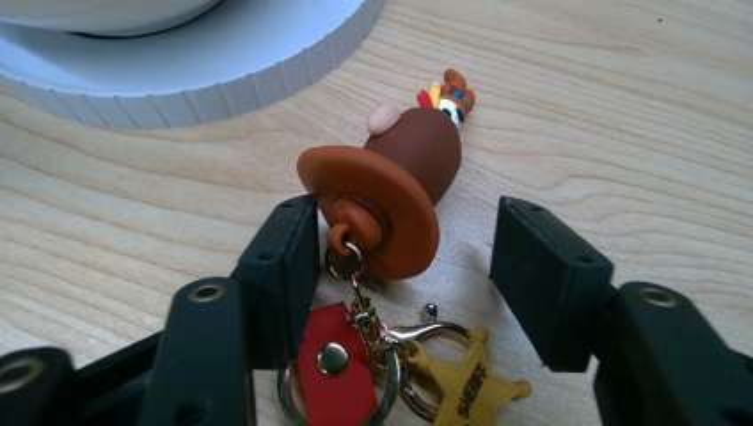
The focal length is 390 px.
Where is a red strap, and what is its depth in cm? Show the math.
Pixel: (338, 394)
Edge pixels: (300, 373), (366, 360)
Size in the image = √((366 - 300)² + (373 - 360)²) = 67 px
Real size ≈ 1.6 cm
Distance from the camera = focal length · real size / size in the image = 390 · 1.6 / 67 = 9.3 cm
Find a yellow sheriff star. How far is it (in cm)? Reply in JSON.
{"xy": [476, 391], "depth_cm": 9.2}
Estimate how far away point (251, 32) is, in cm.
13.0
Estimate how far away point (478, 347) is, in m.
0.096
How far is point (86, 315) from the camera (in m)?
0.102
